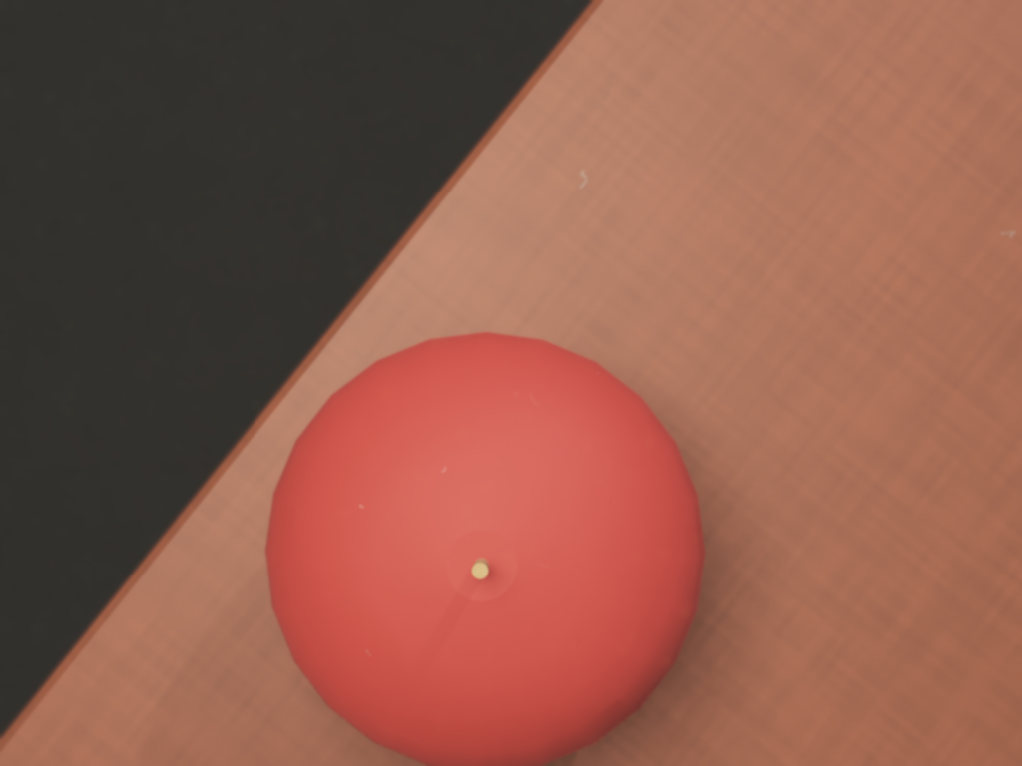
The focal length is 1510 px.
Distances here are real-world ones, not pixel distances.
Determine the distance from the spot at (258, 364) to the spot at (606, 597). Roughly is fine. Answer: 92 centimetres
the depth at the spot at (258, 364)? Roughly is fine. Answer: 114 centimetres
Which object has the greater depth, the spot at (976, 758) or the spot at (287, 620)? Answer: The spot at (976, 758)
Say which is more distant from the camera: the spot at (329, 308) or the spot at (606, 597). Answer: The spot at (329, 308)
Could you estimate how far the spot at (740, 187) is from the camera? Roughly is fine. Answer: 32 centimetres
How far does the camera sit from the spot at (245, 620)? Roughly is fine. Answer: 32 centimetres
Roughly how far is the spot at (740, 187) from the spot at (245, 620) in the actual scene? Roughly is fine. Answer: 14 centimetres
